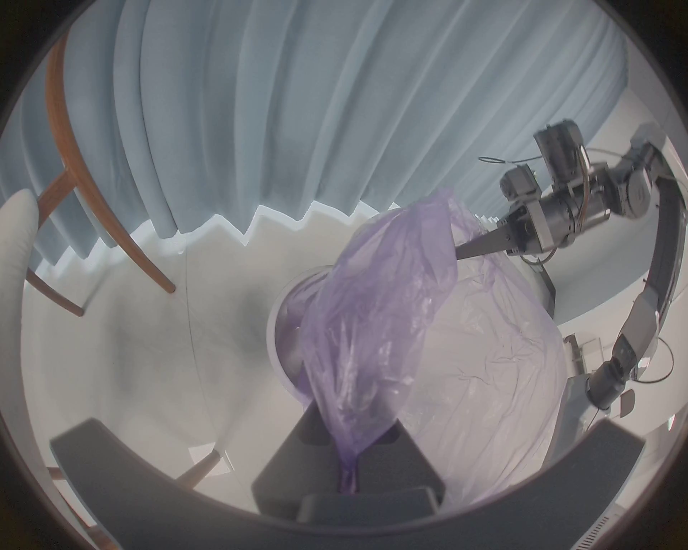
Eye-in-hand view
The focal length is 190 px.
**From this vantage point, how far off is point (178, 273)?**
41.8 centimetres

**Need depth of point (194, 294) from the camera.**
41.3 centimetres

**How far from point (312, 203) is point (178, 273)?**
52.7 centimetres

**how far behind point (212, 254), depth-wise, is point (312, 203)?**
22.1 centimetres

